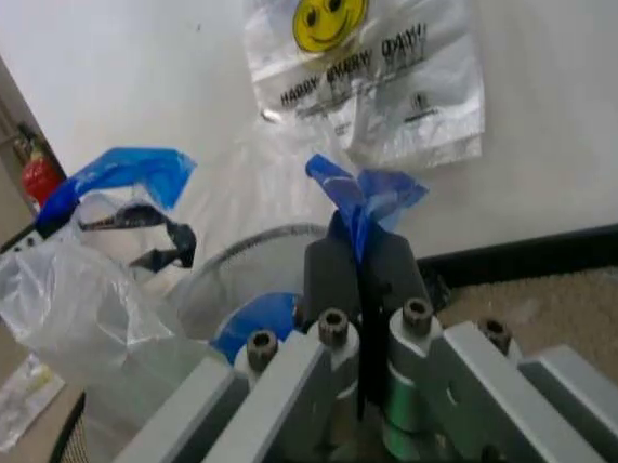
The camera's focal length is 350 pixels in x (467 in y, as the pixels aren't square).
### How much extra depth does the point at (478, 162) have over the point at (575, 20)?
10.7 cm

### Camera-to-point at (437, 54) range?
41.7 cm

### closer one? the point at (178, 52) / the point at (452, 39)
The point at (452, 39)

### Please report the distance between the lens and the point at (317, 52).
47.0 cm

### How far back from the lens is the point at (240, 84)?
59.2 cm

